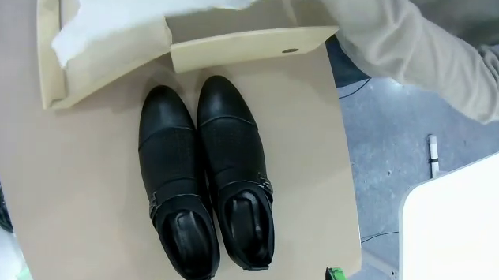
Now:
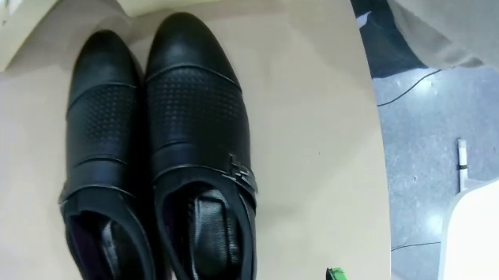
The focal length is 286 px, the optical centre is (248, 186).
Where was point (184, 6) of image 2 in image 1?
[215, 66]
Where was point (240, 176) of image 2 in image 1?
[265, 184]
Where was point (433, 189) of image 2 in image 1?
[406, 181]
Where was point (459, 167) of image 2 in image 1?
[430, 161]
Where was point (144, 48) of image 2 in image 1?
[190, 98]
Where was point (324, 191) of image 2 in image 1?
[311, 190]
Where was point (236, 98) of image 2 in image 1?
[255, 134]
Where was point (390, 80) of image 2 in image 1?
[364, 86]
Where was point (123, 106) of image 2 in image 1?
[188, 143]
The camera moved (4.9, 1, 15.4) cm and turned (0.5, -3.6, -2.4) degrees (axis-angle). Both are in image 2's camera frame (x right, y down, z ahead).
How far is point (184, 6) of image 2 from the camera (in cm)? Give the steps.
Same point in image 1: (215, 66)
Lens distortion: too large to triangulate
Estimated depth ≈ 25.3 cm
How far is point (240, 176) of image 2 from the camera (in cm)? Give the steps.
Same point in image 1: (265, 184)
Lens distortion: small
Corrected for the turn = (265, 184) rotated by (-0.5, 3.6, 2.4) degrees = (283, 188)
Shift in x = 283 − 240 = 43 px
Pixels from centre = 283 − 248 = 35 px
Depth = (focal length × move right − pixels from centre × move ahead) / shift = (286 × 4.9 − 35 × 15.4) / 43 = (1401.4 − 539) / 43 = 862.4 / 43 = 20.1 cm
